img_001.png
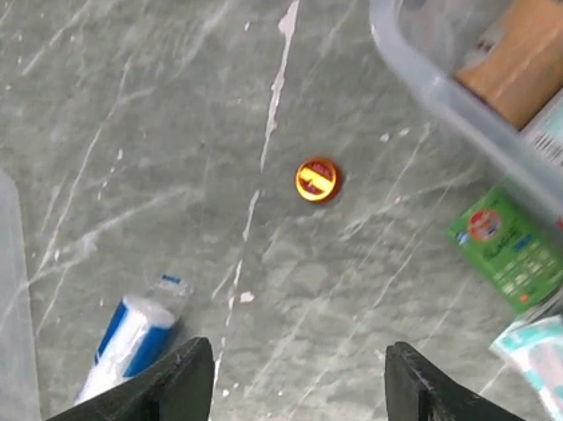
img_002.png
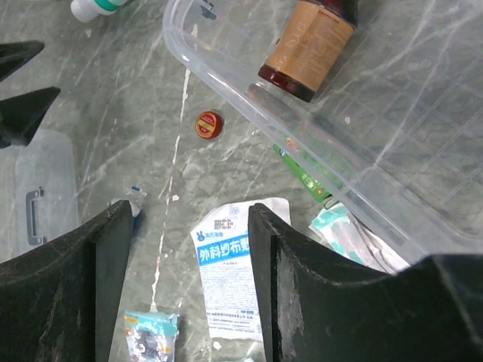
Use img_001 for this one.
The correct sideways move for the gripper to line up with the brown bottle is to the right.
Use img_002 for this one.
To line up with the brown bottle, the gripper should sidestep right.
